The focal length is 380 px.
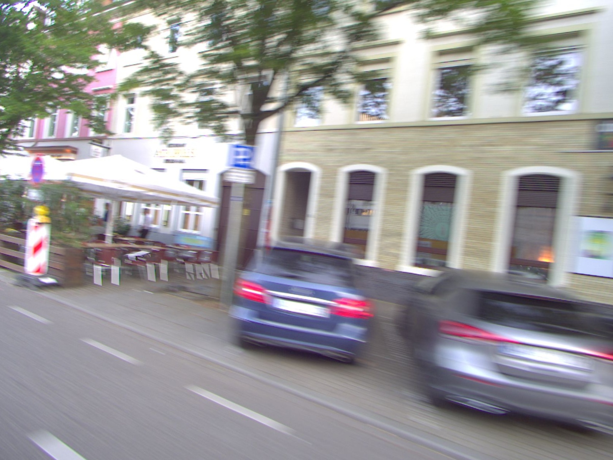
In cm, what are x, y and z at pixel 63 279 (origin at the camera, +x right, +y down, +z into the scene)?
(-476, 93, 728)

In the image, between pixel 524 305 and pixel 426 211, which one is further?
pixel 426 211

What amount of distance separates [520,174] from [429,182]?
210 centimetres

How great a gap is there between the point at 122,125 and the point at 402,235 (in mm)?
13955

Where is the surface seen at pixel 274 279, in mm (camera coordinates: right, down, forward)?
(-388, 573, 4539)

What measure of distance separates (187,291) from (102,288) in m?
1.73

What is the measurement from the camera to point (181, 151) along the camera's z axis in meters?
14.8

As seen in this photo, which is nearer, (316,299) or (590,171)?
(316,299)

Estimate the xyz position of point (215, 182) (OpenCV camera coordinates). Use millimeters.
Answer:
(-3327, -1669, 13868)

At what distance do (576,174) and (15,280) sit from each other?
39.9 ft

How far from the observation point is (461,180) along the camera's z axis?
9821 millimetres

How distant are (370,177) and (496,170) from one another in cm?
327

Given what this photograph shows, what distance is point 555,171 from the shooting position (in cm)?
873

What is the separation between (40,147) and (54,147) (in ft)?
4.86

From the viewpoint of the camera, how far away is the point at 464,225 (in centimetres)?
958

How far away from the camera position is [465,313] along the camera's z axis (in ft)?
12.5

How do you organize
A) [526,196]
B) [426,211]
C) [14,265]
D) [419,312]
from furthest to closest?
[426,211], [526,196], [14,265], [419,312]

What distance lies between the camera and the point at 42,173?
23.4ft

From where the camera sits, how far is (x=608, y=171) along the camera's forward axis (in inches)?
324

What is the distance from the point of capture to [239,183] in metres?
6.86

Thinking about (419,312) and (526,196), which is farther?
(526,196)

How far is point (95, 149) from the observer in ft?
55.2

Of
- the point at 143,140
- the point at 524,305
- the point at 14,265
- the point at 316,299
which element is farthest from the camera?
the point at 143,140
